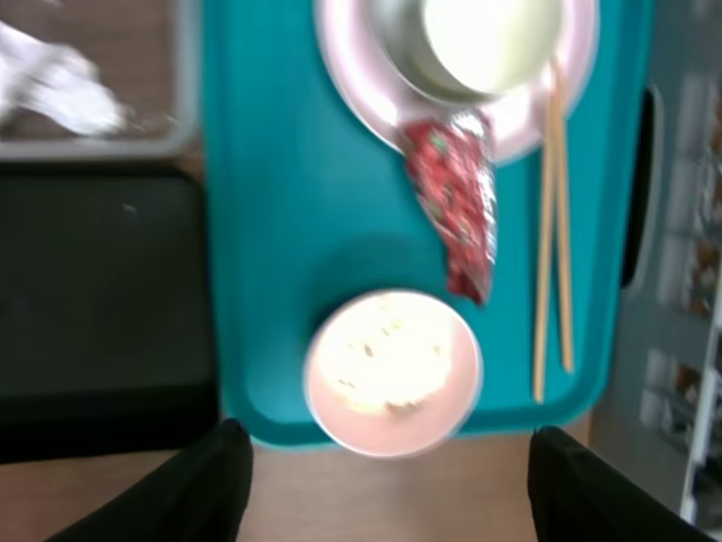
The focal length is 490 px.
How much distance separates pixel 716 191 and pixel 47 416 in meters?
0.472

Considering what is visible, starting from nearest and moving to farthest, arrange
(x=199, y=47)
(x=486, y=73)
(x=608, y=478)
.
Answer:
(x=608, y=478)
(x=486, y=73)
(x=199, y=47)

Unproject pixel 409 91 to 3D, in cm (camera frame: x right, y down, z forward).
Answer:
(3.3, -11.9, 32.3)

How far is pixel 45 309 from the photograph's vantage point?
339mm

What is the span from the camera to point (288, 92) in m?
0.327

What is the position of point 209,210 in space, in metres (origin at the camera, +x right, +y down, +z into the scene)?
(-0.098, -0.040, 0.325)

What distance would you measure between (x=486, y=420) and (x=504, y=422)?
0.015 m

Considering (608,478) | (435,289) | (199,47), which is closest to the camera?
(608,478)

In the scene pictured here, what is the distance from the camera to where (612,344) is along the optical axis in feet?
1.268

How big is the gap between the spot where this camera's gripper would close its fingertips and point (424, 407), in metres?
0.285

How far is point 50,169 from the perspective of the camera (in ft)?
1.054

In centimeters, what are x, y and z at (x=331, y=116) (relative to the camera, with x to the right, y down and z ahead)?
(-1.9, -10.4, 33.3)

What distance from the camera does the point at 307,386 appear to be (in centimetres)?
32.1

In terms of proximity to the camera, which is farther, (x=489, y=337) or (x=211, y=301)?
(x=489, y=337)

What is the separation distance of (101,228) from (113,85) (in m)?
0.091

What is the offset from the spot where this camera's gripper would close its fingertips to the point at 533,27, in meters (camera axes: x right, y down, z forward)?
(0.084, -0.160, 0.151)

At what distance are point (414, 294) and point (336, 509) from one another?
208 mm

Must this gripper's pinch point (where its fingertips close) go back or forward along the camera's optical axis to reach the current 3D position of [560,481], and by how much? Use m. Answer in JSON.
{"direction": "back", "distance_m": 0.018}

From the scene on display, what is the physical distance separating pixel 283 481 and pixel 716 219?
1.187ft

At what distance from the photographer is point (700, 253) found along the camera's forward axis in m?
0.303

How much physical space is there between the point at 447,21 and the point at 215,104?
15.6cm

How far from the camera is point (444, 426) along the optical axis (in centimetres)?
34.5

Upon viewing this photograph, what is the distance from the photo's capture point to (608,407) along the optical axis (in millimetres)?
395

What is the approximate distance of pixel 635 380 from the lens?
36.2 centimetres

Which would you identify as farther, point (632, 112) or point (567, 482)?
point (632, 112)

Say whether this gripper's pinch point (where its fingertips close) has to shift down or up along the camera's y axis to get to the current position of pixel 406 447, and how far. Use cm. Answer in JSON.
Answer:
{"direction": "down", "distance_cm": 9.1}

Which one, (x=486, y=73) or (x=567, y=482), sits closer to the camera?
(x=567, y=482)
